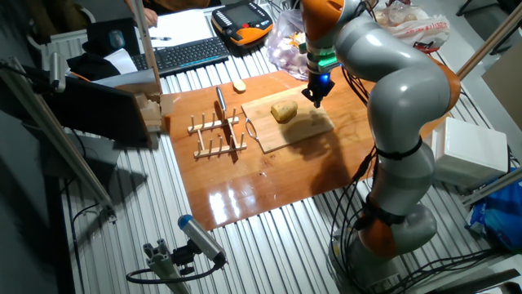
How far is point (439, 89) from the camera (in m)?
0.79
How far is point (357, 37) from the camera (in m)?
0.91
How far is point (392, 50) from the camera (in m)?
0.88
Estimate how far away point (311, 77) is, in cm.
123.0
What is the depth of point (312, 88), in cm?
126.0
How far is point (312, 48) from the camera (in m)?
1.14
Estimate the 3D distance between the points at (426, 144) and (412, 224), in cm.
22.8
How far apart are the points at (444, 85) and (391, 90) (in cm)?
11.7
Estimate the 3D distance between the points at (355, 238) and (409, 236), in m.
0.14
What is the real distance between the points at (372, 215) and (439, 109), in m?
0.32
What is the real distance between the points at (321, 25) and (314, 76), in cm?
20.3
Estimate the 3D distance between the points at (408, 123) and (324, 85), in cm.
50.8
